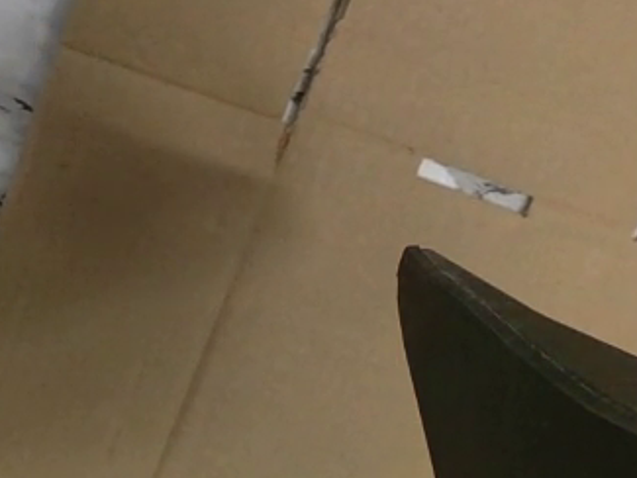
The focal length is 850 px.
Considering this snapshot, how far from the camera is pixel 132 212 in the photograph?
0.16m

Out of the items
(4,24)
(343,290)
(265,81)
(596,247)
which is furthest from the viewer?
(596,247)

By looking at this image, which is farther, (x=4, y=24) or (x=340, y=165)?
(x=340, y=165)

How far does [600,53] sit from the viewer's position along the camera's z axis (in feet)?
0.63

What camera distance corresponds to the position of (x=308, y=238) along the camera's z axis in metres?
0.18

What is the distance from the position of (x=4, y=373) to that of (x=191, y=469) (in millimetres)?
48

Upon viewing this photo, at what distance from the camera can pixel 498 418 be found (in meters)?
0.11

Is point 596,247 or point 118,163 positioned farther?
point 596,247

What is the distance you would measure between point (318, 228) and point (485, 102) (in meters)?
0.04

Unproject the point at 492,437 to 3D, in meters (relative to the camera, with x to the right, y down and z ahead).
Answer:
(0.021, 0.024, 0.112)

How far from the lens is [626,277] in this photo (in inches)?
8.46

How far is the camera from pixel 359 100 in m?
0.17

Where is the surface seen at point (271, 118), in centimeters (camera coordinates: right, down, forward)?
(-1.0, -2.4, 16.7)

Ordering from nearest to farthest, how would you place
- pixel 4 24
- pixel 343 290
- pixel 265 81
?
pixel 4 24 → pixel 265 81 → pixel 343 290

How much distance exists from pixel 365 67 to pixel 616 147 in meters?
0.07

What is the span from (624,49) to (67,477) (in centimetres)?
15.0

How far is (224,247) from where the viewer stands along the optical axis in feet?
0.57

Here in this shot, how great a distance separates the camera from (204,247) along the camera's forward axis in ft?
0.56

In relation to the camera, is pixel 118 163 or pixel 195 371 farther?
pixel 195 371

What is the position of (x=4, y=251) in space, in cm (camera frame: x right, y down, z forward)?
(-6.0, 0.3, 15.6)

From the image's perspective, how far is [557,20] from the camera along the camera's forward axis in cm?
18.5

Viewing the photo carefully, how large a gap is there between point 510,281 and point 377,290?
0.03m

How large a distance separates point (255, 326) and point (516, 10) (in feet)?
0.28
